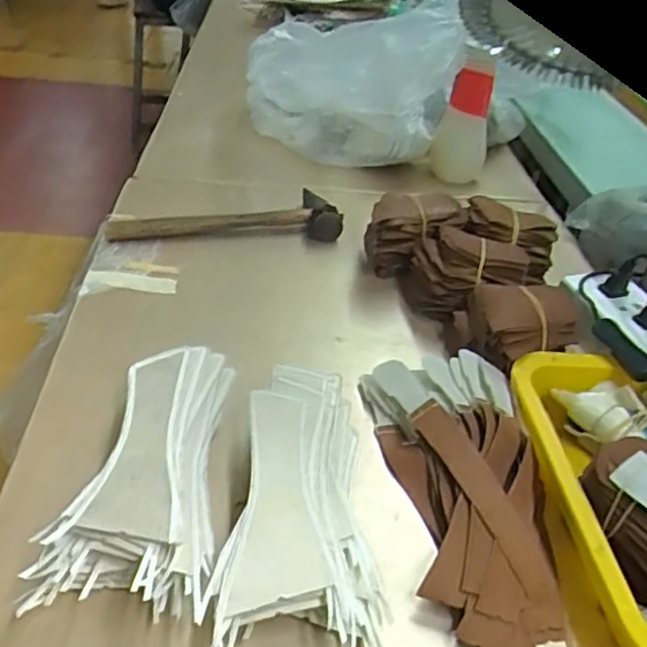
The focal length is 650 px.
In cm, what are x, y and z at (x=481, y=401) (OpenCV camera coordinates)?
(11.6, 5.7, 47.7)

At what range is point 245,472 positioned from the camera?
44.3 centimetres

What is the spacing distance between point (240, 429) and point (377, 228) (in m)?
0.255

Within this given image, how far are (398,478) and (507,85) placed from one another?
62.5cm

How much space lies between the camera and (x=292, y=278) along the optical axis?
0.645m

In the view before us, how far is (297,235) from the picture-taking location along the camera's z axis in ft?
2.322

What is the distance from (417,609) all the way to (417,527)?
0.175ft

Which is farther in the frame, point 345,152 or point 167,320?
point 345,152

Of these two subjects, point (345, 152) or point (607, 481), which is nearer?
point (607, 481)

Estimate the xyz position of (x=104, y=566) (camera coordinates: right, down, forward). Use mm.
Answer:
(-122, 136, 362)

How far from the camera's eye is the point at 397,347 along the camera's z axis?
57.0cm

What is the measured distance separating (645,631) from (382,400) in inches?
8.99

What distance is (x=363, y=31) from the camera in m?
0.711

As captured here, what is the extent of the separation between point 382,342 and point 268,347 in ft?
0.329

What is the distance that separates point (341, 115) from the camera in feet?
2.711

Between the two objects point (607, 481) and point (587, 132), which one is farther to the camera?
point (587, 132)

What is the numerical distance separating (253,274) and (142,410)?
0.238 m

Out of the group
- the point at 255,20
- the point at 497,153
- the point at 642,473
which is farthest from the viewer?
the point at 255,20

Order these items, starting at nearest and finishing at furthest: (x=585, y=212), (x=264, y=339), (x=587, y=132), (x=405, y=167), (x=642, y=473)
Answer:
(x=642, y=473) < (x=264, y=339) < (x=585, y=212) < (x=405, y=167) < (x=587, y=132)

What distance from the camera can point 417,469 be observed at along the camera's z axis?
17.74 inches

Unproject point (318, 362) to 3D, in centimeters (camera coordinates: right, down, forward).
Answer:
(-0.4, 3.2, 54.5)

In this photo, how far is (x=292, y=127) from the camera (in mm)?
898

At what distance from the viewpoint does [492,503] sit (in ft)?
1.391
